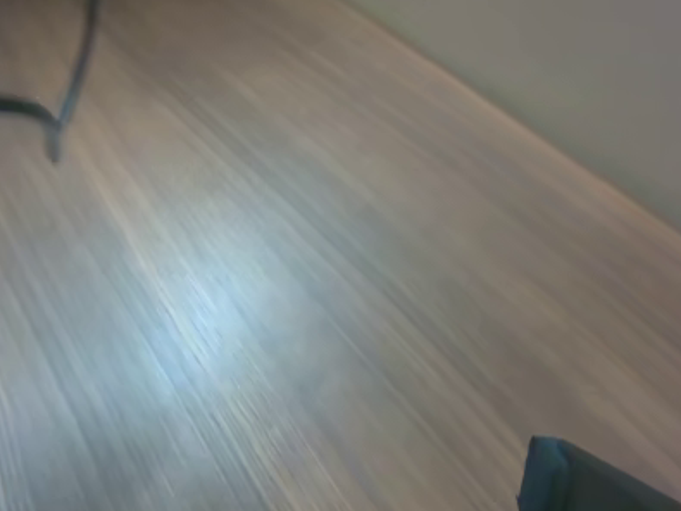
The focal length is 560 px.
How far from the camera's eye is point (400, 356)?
38.8cm

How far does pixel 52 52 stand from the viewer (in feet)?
1.96

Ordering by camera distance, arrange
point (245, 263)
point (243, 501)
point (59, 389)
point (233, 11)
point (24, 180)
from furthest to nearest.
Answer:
1. point (233, 11)
2. point (24, 180)
3. point (245, 263)
4. point (59, 389)
5. point (243, 501)

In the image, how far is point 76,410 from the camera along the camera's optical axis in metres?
0.34

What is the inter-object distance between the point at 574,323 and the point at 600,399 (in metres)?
0.06

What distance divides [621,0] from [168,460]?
460 mm

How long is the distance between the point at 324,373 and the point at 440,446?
8.4cm

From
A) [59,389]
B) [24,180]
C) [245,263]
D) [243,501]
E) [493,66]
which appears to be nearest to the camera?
[243,501]

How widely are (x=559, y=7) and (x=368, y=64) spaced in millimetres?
190

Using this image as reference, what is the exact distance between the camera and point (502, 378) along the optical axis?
38.4cm

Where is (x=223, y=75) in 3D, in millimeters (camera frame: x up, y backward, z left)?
(191, -583, 125)

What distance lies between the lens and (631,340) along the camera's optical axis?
40.7 centimetres

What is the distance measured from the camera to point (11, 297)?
39.4 cm

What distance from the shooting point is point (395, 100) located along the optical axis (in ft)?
1.85

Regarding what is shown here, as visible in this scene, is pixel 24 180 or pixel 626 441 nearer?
pixel 626 441

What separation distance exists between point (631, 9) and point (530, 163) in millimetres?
134

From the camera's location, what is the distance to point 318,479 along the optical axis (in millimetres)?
333

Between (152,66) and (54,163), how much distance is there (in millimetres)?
168

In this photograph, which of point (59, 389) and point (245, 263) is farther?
point (245, 263)

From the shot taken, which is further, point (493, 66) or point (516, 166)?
point (493, 66)

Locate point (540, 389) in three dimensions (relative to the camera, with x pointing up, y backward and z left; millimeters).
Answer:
(-87, -380, -128)

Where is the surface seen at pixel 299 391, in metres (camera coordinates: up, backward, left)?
(-0.089, -0.367, 0.028)

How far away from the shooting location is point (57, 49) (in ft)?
1.98
